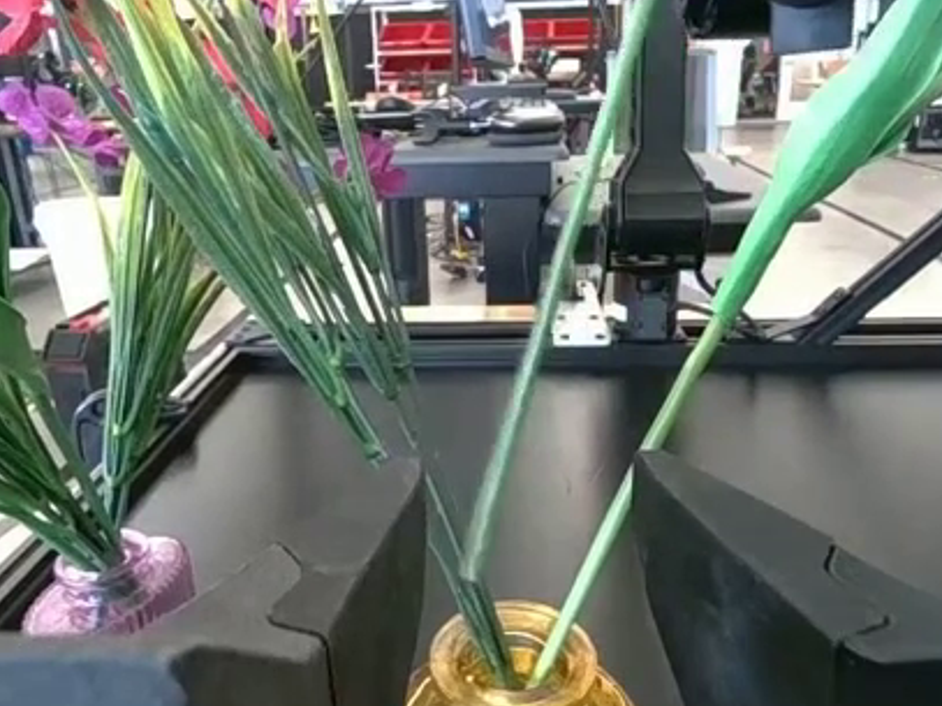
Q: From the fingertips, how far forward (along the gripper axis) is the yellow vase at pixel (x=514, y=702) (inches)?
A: 2.1
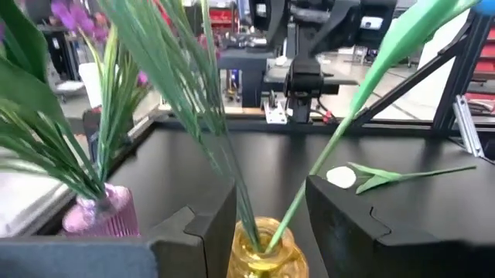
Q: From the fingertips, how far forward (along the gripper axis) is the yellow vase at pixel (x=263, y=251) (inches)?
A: 1.5
